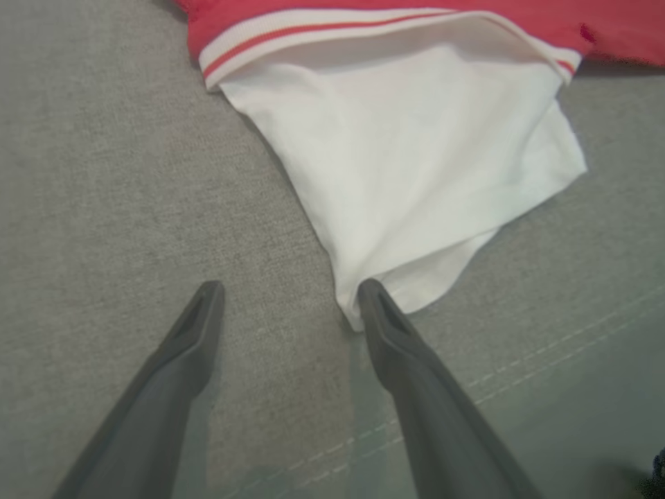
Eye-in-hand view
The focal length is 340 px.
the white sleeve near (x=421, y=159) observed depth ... 12.4 centimetres
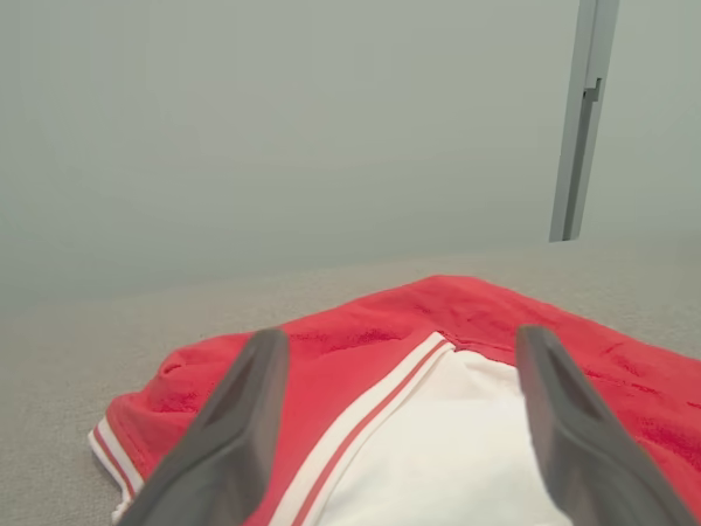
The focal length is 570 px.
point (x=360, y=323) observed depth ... 34.3 centimetres
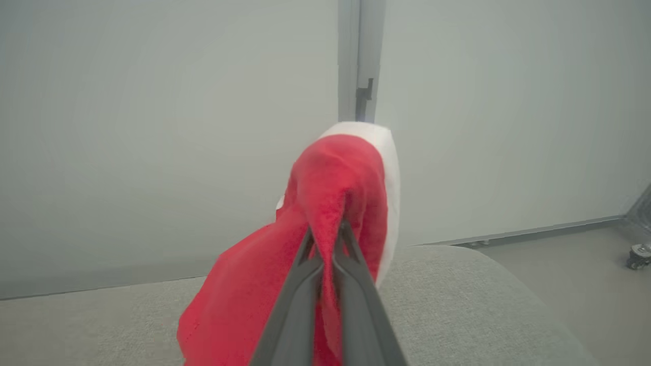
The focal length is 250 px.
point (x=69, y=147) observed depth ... 41.8 centimetres
